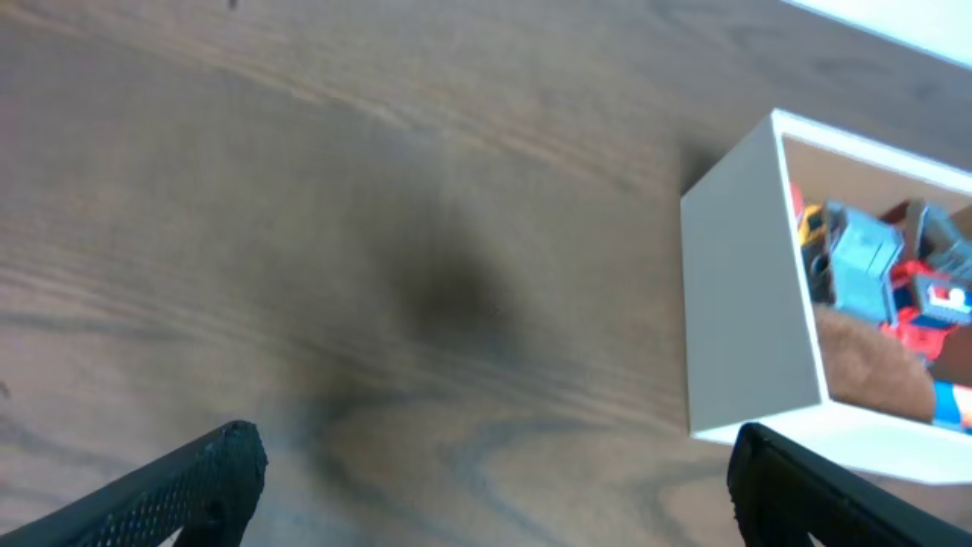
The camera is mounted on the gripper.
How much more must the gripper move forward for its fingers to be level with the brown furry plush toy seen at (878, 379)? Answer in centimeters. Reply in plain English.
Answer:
The gripper's remaining advance to be level with the brown furry plush toy seen at (878, 379) is 14.6 cm.
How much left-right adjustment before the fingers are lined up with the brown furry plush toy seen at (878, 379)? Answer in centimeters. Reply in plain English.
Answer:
Lining my fingers up with the brown furry plush toy seen at (878, 379) takes a sideways move of 21.4 cm to the right.
